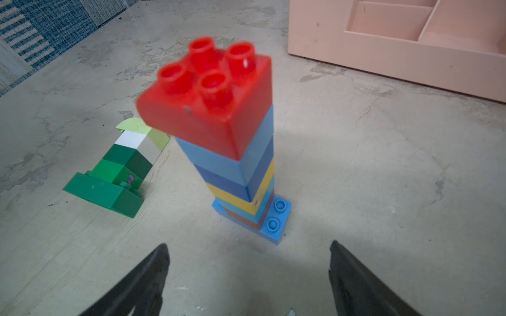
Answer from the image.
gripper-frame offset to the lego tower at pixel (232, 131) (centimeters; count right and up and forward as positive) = (-1, 7, -1)
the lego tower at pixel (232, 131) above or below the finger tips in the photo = above
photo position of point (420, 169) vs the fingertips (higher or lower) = higher
